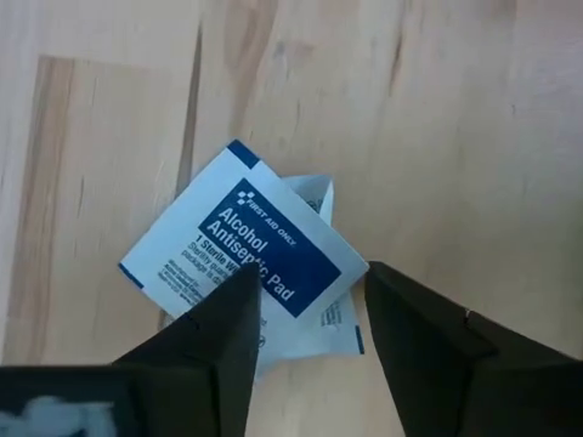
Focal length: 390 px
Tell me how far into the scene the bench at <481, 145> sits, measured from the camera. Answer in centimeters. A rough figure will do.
about 11 centimeters

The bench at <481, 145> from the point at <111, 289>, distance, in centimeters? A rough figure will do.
about 11 centimeters

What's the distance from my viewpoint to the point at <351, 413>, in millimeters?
about 114 millimeters

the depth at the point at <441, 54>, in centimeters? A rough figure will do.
about 11 centimeters

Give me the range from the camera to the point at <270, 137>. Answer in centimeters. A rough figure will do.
about 11 centimeters

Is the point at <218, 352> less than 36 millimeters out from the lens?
no

